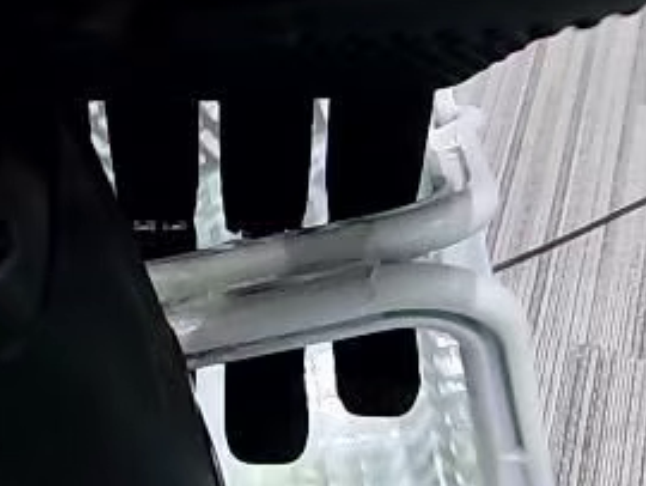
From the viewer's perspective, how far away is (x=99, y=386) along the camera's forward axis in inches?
2.52

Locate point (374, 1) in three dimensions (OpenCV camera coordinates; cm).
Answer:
(0.4, -2.1, 6.8)

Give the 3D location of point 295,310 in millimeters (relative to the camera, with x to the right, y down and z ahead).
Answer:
(-4, 10, 108)

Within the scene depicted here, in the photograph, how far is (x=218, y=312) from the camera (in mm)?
103

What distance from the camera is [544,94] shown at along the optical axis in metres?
1.021

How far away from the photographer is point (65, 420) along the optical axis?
0.062 meters

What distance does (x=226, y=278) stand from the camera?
10.7cm

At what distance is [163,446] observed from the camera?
7.2cm

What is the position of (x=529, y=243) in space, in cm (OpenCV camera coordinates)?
(22.9, 0.3, 87.3)

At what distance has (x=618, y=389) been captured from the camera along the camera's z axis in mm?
752

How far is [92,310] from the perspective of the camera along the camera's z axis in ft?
0.205

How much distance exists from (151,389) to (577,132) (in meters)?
0.975

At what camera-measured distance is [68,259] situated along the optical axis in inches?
2.36
